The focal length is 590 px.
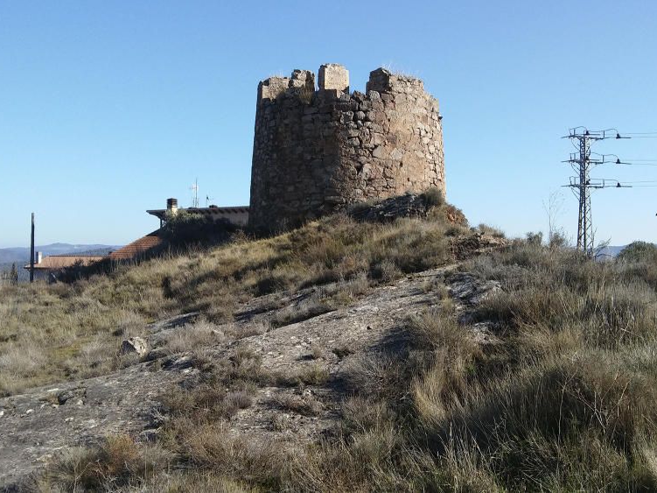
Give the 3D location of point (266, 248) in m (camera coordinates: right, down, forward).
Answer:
(-1.32, 0.04, 12.60)

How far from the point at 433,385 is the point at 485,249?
5558mm

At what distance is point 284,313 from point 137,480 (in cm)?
411

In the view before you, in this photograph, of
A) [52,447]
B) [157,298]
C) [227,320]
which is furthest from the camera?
[157,298]

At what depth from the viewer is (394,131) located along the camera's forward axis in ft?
44.8

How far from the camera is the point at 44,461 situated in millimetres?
4761

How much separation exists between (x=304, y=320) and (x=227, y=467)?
385cm

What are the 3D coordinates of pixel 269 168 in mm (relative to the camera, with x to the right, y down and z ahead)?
(-1463, -1922, 14572)

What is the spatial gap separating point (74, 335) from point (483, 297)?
6.90m

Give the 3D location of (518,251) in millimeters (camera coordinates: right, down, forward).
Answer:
(2742, 74, 8443)

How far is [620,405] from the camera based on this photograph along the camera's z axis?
3541 millimetres

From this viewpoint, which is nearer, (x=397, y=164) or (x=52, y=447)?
(x=52, y=447)

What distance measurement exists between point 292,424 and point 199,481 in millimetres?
1155

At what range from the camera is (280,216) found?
14244mm

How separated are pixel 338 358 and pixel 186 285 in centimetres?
647

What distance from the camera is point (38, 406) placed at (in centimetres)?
621

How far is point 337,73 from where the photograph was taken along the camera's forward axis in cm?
1408

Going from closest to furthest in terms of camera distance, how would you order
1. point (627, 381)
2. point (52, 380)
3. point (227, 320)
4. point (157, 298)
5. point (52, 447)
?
point (627, 381) < point (52, 447) < point (52, 380) < point (227, 320) < point (157, 298)

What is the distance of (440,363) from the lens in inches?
197

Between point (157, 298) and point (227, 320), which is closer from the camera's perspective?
point (227, 320)

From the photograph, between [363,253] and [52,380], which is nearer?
[52,380]

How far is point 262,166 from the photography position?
14810mm

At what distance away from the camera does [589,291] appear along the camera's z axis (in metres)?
6.14
